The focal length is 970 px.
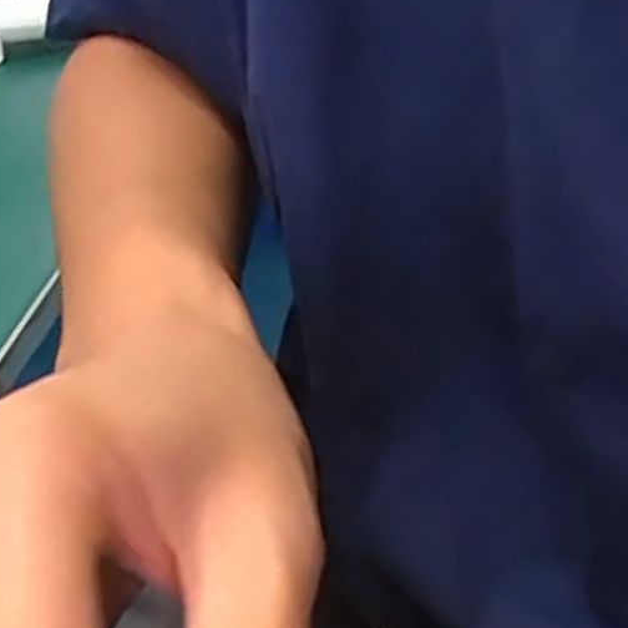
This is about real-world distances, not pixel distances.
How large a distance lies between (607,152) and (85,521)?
0.148m

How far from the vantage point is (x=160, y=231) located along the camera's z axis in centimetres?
25.7

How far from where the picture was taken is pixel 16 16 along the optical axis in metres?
0.625

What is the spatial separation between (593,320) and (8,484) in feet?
0.525

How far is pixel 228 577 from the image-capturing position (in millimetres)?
161

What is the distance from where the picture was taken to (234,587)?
0.524ft

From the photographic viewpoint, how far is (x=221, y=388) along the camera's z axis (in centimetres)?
18.8

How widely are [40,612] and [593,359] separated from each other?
0.168 meters

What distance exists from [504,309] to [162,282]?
95 mm

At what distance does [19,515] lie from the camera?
0.139 metres

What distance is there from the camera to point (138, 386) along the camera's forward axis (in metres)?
0.172

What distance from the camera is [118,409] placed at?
6.48 inches

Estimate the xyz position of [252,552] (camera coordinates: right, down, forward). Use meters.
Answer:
(-0.011, 0.041, 0.164)

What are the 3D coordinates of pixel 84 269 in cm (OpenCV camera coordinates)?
(-6.6, -1.3, 27.5)

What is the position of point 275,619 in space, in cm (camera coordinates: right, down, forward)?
(-0.6, 5.0, 15.7)

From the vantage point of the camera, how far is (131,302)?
232 mm
